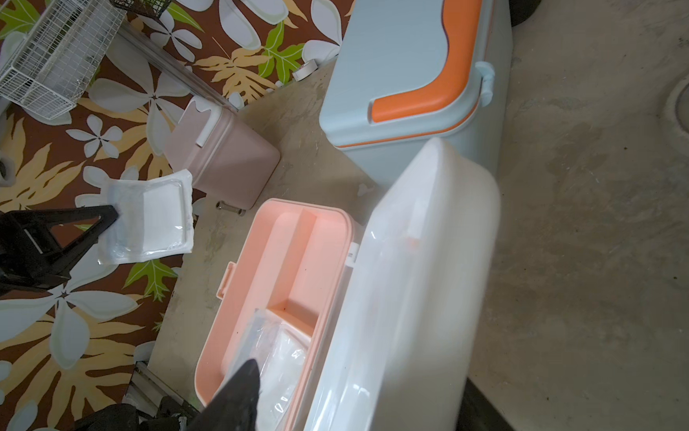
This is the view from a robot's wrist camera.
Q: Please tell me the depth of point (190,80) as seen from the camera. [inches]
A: Approximately 31.7 inches
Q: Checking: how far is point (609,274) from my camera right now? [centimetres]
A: Approximately 22.4 centimetres
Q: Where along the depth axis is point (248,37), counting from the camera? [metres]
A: Approximately 0.662 metres
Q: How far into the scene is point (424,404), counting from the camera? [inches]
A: Approximately 2.5 inches
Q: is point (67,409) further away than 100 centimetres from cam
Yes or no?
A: No
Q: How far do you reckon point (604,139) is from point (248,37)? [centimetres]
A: Approximately 72.0 centimetres
